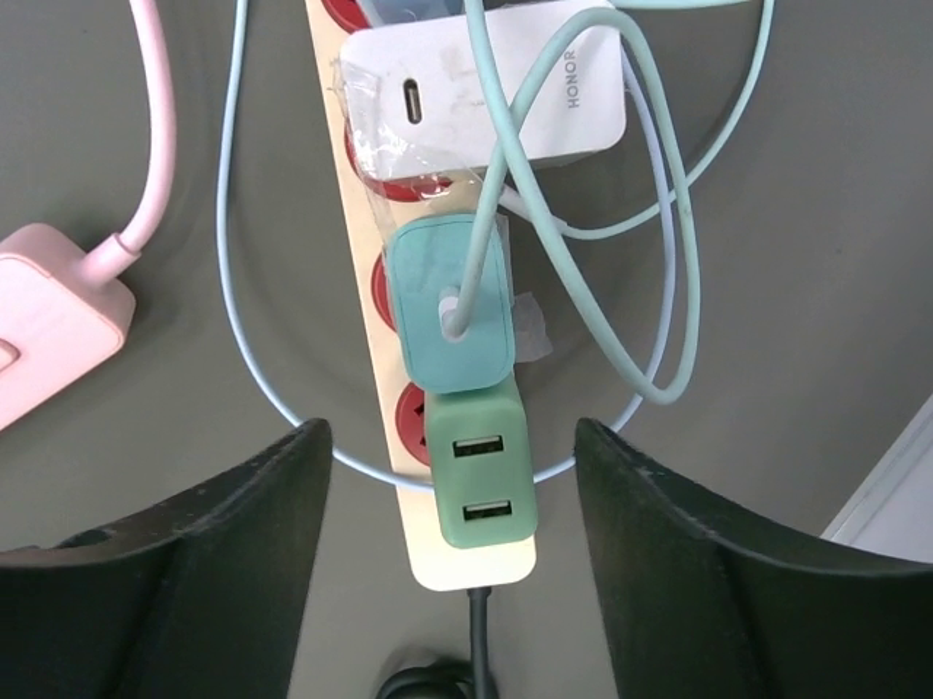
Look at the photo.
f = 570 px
Input: How far is it from the fingertips to the teal plug at (474,428) (m)? Digits only.
Output: 0.009
Input: For the power strip at (442,567), what's the left/right correction for the gripper (m)? Digits only. Use signs: + is left.
Output: 0.005
Input: The adapter at (413,93), left or right of the fingertips, and how much (m)? Digits only. Count left as positive.
Output: 0.007
Input: Along the direction of approach, how far does the adapter at (413,93) lie ahead of the tips (m)? Digits only.
Output: 0.033
